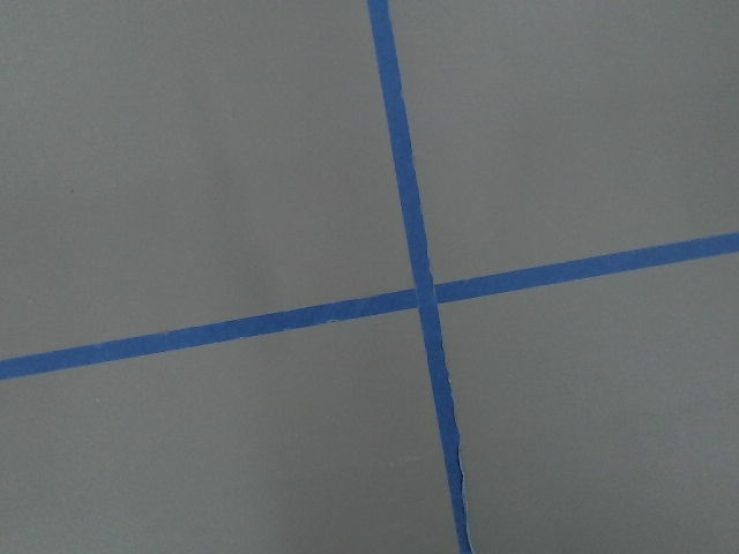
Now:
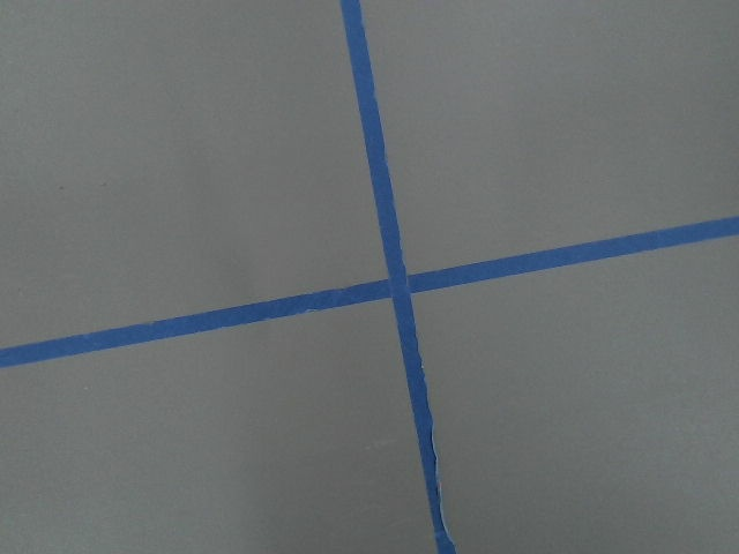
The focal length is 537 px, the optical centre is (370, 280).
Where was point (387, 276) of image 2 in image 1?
[413, 285]
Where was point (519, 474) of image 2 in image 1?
[549, 494]
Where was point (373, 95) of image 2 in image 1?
[400, 94]
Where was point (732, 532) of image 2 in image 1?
out of view
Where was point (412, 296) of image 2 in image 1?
[440, 306]
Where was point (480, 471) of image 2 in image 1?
[509, 490]
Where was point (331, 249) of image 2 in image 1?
[355, 257]
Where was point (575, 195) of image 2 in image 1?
[612, 201]
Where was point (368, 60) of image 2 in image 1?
[396, 58]
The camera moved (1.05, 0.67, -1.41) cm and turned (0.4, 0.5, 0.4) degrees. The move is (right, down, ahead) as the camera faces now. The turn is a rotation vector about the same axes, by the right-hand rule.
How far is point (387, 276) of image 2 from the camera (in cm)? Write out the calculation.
In image 1: (413, 285)
Lens distortion: small
Corrected for the turn = (413, 285) rotated by (-0.4, -0.5, -0.4) degrees = (408, 288)
Parallax in x = 408 - 387 = 21 px
Pixels from centre = 408 - 370 = 38 px
Depth = (focal length × move right - pixels from centre × move ahead) / parallax = (537 × 1.05 - 38 × (-1.41)) / 21 = (563.85 - (-53.58)) / 21 = 617.43 / 21 = 29.4 cm
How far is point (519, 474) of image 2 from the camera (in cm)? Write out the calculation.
In image 1: (549, 494)
Lens distortion: small
Corrected for the turn = (549, 494) rotated by (-0.4, -0.5, -0.4) degrees = (546, 496)
Parallax in x = 546 - 519 = 27 px
Pixels from centre = 546 - 370 = 176 px
Depth = (focal length × move right - pixels from centre × move ahead) / parallax = (537 × 1.05 - 176 × (-1.41)) / 27 = (563.85 - (-248.16)) / 27 = 812.01 / 27 = 30.1 cm
